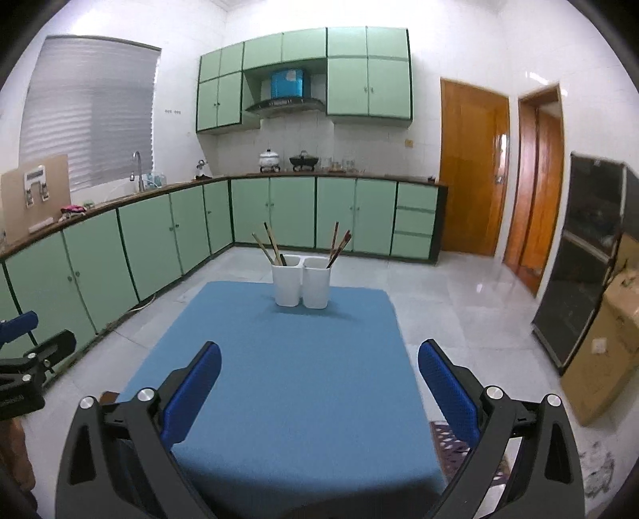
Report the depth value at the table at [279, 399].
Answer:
Around 1.3 ft.
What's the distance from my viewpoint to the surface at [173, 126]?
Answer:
Around 6.3 ft.
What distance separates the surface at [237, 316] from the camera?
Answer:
Around 2.0 ft.
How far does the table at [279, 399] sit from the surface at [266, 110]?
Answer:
Around 8.6 ft.
